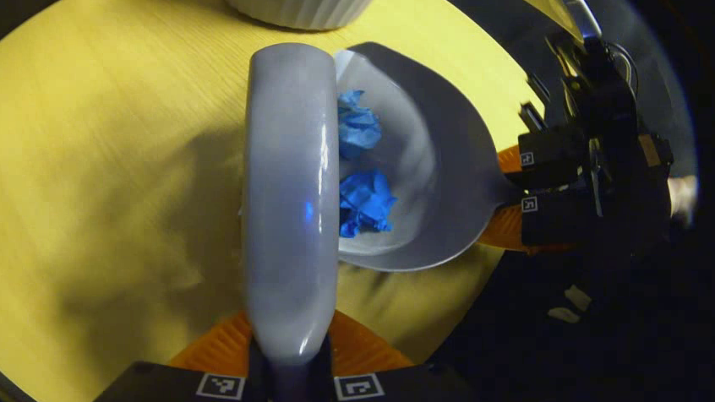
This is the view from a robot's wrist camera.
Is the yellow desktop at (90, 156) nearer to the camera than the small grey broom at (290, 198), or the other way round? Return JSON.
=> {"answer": "small grey broom"}
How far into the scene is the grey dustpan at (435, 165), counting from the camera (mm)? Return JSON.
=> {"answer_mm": 253}
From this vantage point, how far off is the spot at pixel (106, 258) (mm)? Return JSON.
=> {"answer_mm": 141}
